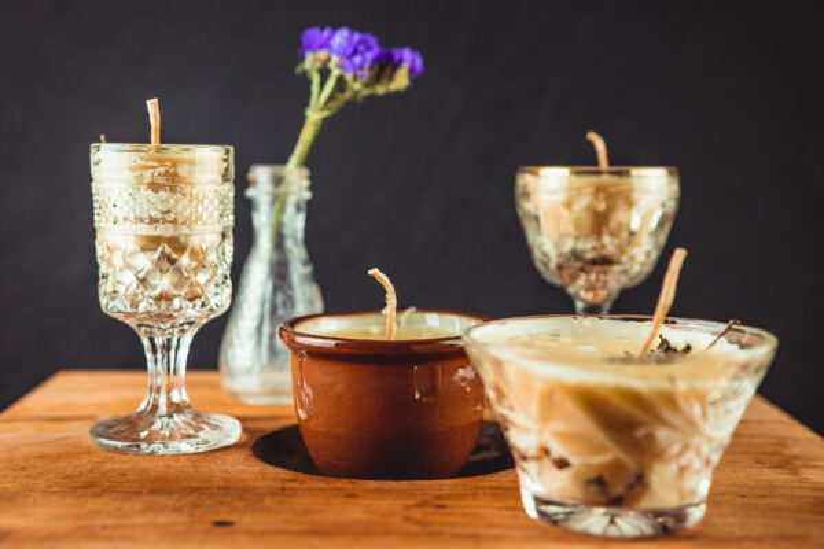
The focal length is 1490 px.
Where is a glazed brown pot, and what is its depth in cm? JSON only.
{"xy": [385, 398], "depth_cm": 57.7}
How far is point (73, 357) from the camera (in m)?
1.002
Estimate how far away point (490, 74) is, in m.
0.963
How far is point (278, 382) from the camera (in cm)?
73.6
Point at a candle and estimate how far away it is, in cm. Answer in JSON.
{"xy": [162, 276], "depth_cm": 62.0}
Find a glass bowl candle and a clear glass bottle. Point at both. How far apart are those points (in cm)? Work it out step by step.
Glass bowl candle: pixel (618, 415), depth ~ 49.8 cm
Clear glass bottle: pixel (268, 288), depth ~ 75.1 cm
Offset in the image plane ~ 14.7 cm
Depth offset = 75.1 - 49.8 = 25.3 cm
Total distance = sqrt(offset in the image plane**2 + depth offset**2) = sqrt(14.7**2 + 25.3**2) = 29.3 cm
